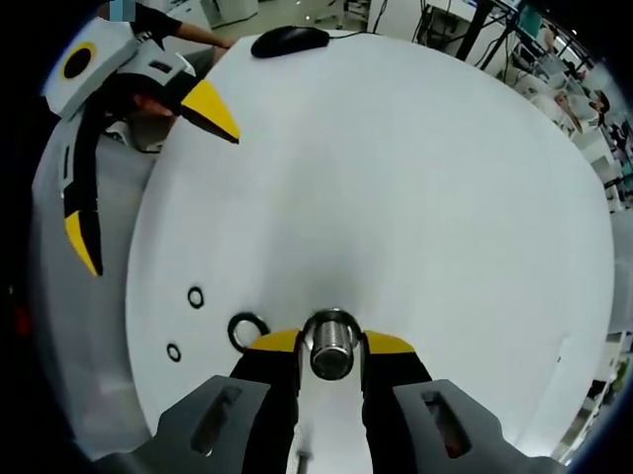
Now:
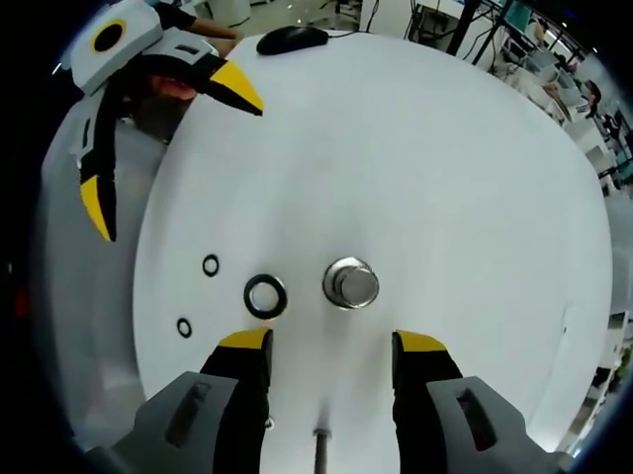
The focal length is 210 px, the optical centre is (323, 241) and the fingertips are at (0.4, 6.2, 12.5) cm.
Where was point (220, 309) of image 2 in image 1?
[206, 340]
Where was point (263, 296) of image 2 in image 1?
[246, 333]
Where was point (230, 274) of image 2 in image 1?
[215, 308]
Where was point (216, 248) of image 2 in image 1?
[201, 278]
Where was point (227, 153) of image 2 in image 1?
[211, 179]
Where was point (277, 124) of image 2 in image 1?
[265, 143]
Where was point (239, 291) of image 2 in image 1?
[224, 326]
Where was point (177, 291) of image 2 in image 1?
[166, 320]
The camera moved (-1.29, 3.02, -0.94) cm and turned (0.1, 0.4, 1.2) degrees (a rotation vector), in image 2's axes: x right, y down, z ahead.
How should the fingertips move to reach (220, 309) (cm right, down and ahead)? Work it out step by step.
In image 1: (206, 340)
Lens distortion: too large to triangulate
Depth by eye ≈ 15.1 cm
Right of the camera ≈ -8.5 cm
Down from the camera ≈ 5.6 cm
Offset = (right, down, depth) − fingertips = (-8.5, 5.6, 15.1) − (0.4, 6.2, 12.5) = (-8.9, -0.6, 2.6) cm
Between the fingers? no
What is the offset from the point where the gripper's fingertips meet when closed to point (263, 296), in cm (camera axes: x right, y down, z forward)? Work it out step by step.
In image 1: (246, 333)
Lens distortion: too large to triangulate
Depth by eye ≈ 15.3 cm
Right of the camera ≈ -4.6 cm
Down from the camera ≈ 4.3 cm
Offset = (right, down, depth) − fingertips = (-4.6, 4.3, 15.3) − (0.4, 6.2, 12.5) = (-5.0, -1.9, 2.8) cm
Between the fingers? no
